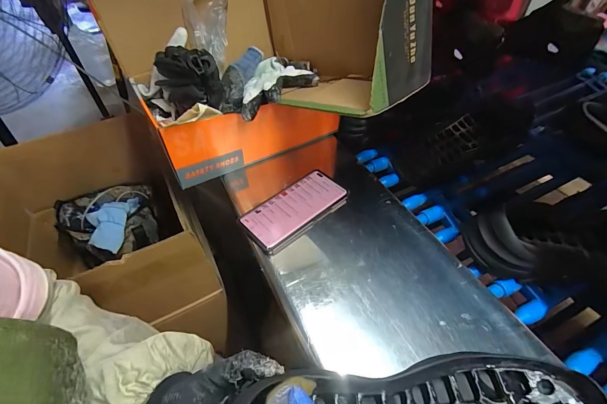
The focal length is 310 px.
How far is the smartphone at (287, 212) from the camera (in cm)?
45.9
